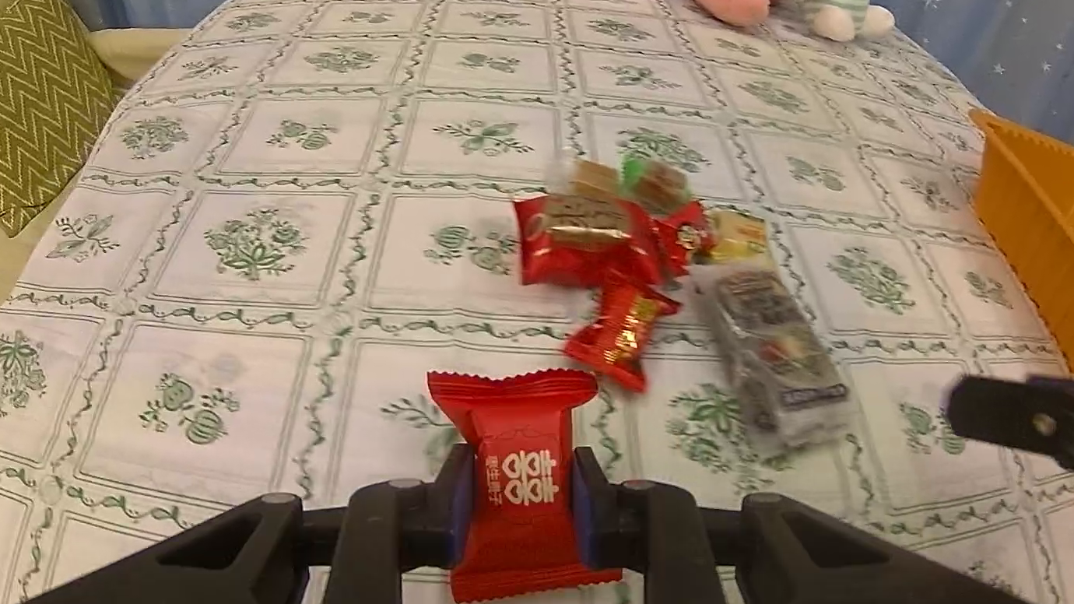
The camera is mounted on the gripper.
Using depth, how far is the red snack packet seen at <516, 421> from the small red candy seen at <572, 238> in cm?
9.6 centimetres

What's the depth of the small red candy seen at <572, 238> in this frame in cm?
22.3 centimetres

How long is the small red candy seen at <572, 238> from one end to the other in cm?
5.3 centimetres

Grasp planning: width of the small red candy seen at <572, 238> in cm?
3.7 centimetres

